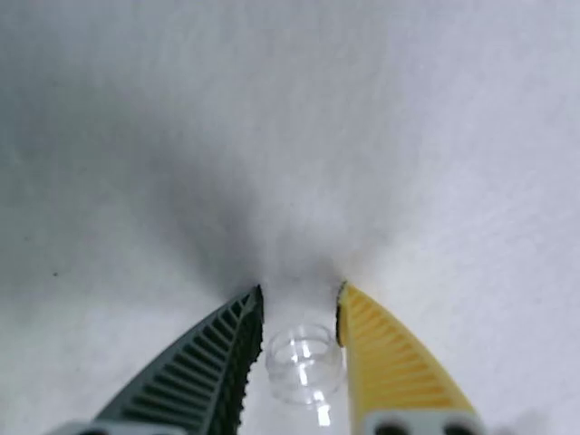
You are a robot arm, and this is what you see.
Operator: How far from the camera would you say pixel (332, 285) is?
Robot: 5.2 inches
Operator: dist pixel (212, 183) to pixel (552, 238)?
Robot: 4.2 inches
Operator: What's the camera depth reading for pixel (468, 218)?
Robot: 5.0 inches
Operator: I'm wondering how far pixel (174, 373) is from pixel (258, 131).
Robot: 2.5 inches
